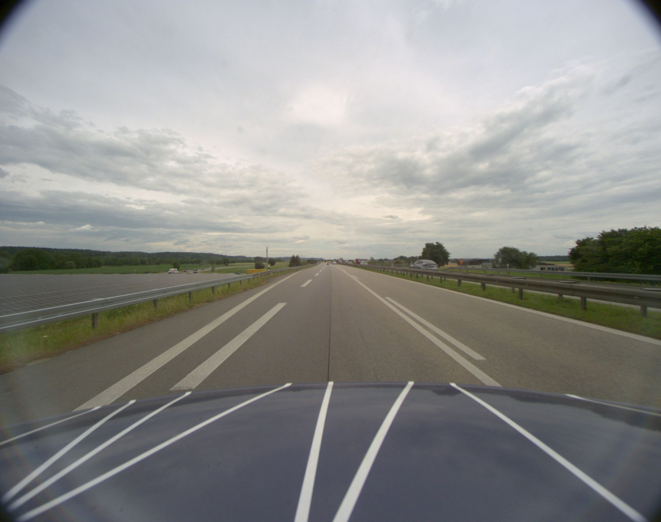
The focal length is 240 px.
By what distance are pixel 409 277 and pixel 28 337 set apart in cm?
2012

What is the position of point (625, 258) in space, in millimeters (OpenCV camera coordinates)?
(29179, -233, 23340)

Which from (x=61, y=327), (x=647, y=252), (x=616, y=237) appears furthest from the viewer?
(x=616, y=237)

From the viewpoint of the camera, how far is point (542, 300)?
848cm

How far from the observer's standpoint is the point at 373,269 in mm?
37300

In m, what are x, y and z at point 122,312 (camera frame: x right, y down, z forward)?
(-5.42, 1.33, 6.18)

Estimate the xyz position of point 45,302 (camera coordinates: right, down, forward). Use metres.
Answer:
(-54.84, 7.96, 45.76)

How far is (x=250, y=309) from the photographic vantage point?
8.54m

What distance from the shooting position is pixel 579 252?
31.3 metres

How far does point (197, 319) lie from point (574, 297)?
10.3 m

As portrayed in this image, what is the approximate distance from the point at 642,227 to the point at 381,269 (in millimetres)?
26950

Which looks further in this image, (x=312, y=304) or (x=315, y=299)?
(x=315, y=299)

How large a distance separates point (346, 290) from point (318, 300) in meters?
3.09

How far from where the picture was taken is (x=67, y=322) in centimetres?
486

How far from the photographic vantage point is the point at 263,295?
12.1 m

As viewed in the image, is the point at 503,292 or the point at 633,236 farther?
the point at 633,236

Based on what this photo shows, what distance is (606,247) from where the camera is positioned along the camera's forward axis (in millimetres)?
25731

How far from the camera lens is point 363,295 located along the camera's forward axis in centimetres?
1116

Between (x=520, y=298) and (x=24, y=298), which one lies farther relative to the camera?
(x=24, y=298)

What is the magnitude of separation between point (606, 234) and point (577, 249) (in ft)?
21.6

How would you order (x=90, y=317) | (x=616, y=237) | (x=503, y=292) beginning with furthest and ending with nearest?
(x=616, y=237)
(x=503, y=292)
(x=90, y=317)

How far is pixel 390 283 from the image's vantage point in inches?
632

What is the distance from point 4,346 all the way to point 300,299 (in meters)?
7.75
